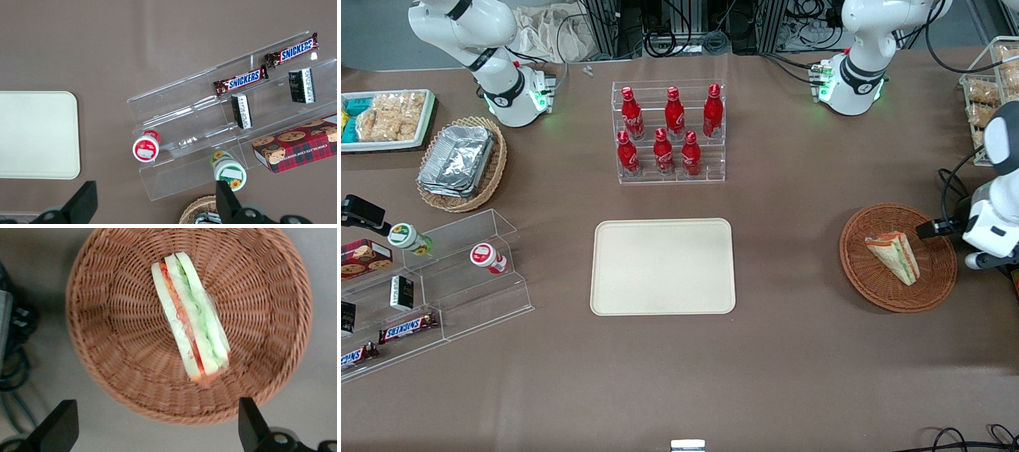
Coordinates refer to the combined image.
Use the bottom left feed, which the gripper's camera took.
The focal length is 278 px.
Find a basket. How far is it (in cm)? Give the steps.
Pixel: (267, 276)
Opposite edges: (80, 357), (299, 254)
Size in the image = sqrt((299 - 80)^2 + (357 - 254)^2) = 242 px
True size ≈ 29.2 cm
Depth = focal length * true size / size in the image = 278 * 29.2 / 242 = 33.5 cm
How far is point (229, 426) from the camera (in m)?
0.429
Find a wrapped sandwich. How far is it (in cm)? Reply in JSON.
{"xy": [190, 319], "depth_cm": 28.8}
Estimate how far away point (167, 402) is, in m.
0.381
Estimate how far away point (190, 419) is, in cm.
36.7
